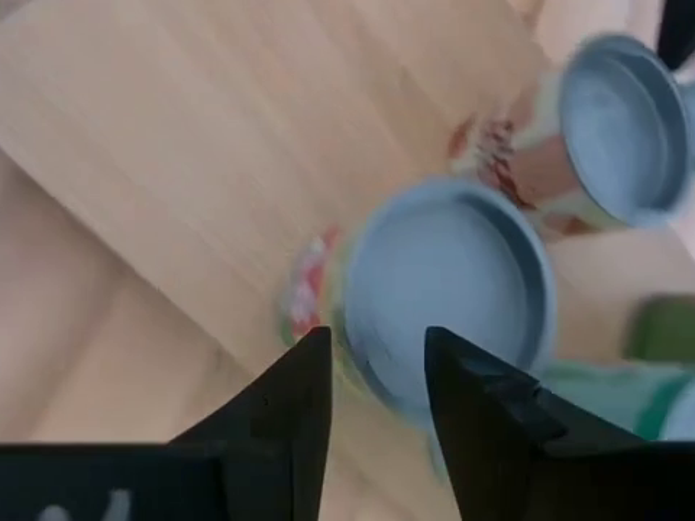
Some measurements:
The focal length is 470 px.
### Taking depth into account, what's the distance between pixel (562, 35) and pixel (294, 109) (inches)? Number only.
8.4

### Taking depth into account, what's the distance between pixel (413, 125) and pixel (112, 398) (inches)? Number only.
6.1

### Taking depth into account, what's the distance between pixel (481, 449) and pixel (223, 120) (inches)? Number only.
5.0

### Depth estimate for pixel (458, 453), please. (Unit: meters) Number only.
0.085

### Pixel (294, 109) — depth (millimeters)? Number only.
166

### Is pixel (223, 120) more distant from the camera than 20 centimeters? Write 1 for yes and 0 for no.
0

